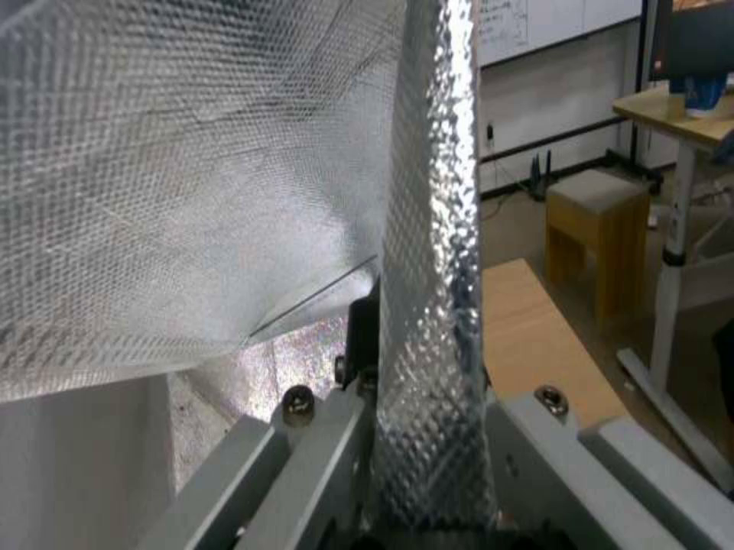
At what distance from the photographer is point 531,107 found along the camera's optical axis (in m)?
2.707

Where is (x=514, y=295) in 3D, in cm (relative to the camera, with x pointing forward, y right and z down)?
(65.0, 25.5, 2.8)

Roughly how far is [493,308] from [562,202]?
132.6cm

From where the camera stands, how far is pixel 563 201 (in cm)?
172.3

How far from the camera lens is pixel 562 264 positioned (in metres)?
1.929

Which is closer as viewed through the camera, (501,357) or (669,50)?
(501,357)

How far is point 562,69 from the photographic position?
2.622 m

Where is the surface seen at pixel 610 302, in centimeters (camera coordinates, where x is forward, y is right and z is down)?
(163.9, 107.5, 9.3)

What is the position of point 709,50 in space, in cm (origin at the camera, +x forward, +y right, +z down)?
(89.1, 82.3, -40.5)

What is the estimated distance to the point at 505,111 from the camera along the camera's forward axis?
8.891 feet

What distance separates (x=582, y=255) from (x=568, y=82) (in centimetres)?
125.0

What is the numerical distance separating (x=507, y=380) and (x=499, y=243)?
2.026 m

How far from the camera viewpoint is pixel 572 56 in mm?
2596

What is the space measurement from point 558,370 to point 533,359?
0.036m

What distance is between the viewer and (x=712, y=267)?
44.33 inches

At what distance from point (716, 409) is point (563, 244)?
2.670 ft

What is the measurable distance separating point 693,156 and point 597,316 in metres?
0.830

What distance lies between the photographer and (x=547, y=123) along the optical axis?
275.4 cm

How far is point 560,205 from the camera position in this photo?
1.756m
